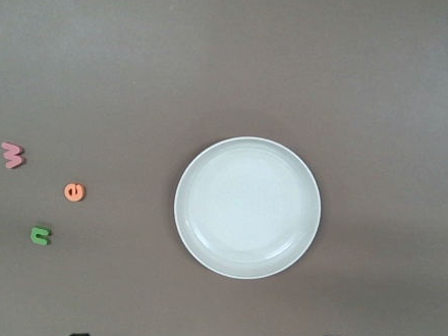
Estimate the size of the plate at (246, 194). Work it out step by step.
Real size ≈ 19.8 cm
Edge pixels: (174, 207), (320, 207)
Apparent size = 320 − 174 = 146 px
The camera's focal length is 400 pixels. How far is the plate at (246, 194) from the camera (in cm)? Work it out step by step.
Depth = focal length × real size ÷ apparent size = 400 × 19.8 ÷ 146 = 54.2 cm
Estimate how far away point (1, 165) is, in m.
0.55
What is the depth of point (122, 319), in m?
0.60
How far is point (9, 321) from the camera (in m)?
0.60
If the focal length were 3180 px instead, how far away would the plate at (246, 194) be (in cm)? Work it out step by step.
Depth = focal length × real size ÷ apparent size = 3180 × 19.8 ÷ 146 = 431.3 cm
